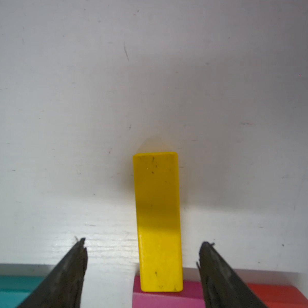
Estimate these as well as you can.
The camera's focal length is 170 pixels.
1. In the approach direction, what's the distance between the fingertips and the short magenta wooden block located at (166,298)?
0.5 centimeters
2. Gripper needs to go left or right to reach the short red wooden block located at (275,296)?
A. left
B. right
B
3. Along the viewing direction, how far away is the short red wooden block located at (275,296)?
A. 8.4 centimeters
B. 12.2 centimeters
B
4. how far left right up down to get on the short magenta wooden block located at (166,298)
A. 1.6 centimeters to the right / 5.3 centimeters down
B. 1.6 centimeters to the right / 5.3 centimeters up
A
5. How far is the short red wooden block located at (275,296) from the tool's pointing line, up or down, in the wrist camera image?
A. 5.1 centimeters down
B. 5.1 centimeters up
A
